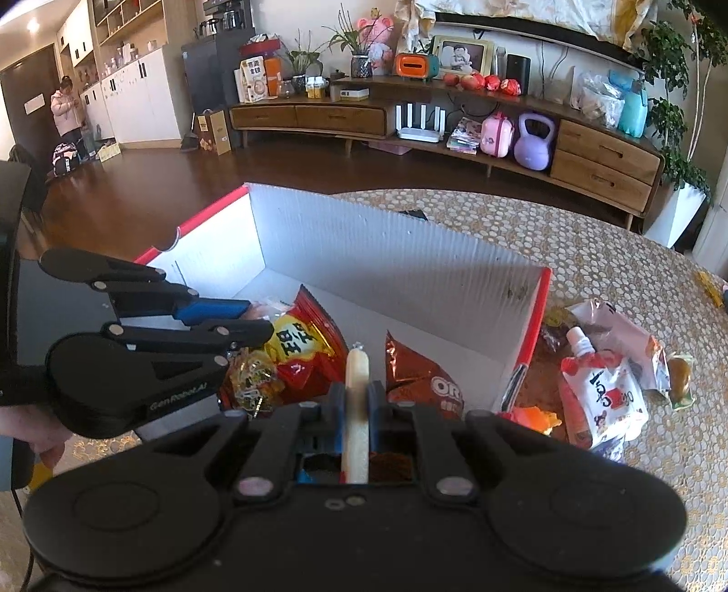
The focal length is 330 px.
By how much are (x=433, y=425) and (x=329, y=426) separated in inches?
1.17

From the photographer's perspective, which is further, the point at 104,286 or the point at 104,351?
the point at 104,286

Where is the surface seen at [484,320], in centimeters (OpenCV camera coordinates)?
(10.1, 0.8, 25.4)

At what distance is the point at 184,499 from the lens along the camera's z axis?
4.8 cm

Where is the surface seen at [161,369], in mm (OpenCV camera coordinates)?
(-86, 26, 131)

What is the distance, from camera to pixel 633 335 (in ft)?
0.732

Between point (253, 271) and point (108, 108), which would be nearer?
point (253, 271)

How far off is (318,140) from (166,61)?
4.990 feet

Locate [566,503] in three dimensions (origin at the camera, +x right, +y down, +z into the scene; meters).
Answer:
(0.038, 0.035, 0.045)

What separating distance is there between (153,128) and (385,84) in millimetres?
2323

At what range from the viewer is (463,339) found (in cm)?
28.0

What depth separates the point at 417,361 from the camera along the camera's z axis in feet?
0.672

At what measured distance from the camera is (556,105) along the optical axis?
119.8 cm

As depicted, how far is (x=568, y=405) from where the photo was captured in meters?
0.220

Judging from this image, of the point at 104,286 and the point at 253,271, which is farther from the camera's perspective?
the point at 253,271

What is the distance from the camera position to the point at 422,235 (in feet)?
0.791

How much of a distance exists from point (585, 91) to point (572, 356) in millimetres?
1471

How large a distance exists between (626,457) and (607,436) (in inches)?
1.99

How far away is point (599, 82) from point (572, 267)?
1311 millimetres

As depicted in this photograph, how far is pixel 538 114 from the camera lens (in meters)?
1.165

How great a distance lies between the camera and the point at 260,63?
1.716 meters

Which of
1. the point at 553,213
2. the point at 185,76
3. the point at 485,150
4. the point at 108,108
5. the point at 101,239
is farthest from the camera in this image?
the point at 108,108

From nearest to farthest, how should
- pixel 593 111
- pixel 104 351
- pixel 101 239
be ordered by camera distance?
pixel 104 351
pixel 593 111
pixel 101 239
